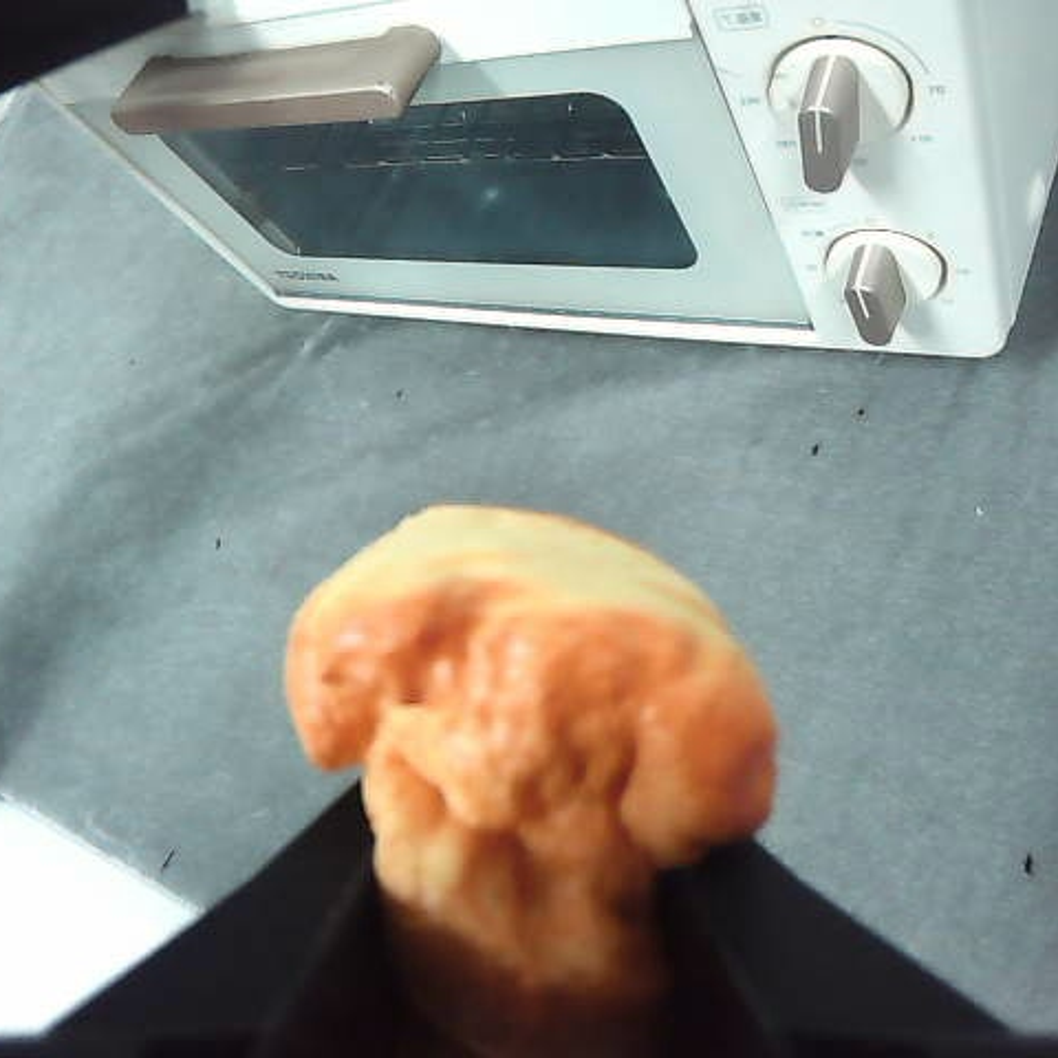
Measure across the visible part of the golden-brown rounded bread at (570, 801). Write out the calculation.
True size ≈ 5.1 cm
Edges: (442, 507), (657, 1000)
Size in the image = √((657 − 442)² + (1000 − 507)²) = 538 px
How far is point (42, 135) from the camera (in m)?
0.813
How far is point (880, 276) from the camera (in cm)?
30.2
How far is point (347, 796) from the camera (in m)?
0.103
